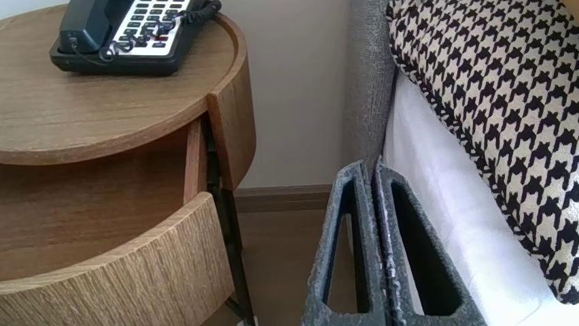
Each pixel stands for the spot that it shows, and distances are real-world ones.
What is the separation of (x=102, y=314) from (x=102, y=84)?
1.029ft

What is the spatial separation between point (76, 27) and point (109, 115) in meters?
0.12

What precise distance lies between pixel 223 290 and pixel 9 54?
0.45 meters

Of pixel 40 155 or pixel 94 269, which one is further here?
pixel 40 155

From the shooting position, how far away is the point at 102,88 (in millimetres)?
499

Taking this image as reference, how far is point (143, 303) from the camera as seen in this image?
27.9 centimetres

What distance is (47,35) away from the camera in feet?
2.00

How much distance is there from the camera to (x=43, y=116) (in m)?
0.48

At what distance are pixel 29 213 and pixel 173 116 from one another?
193 millimetres

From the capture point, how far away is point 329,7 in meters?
0.79

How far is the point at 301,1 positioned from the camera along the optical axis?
794 millimetres

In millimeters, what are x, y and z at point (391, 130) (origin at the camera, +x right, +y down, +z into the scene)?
(113, -35, 475)

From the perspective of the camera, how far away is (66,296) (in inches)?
9.63

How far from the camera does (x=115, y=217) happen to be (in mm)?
462

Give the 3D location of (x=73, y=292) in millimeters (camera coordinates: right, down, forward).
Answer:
(-119, 72, 245)

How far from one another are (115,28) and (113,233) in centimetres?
24.0

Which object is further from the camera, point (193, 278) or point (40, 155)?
point (40, 155)

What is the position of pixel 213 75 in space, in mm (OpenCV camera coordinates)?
(-79, -91, 478)

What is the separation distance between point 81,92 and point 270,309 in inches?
25.66

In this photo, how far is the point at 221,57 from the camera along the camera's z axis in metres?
0.50
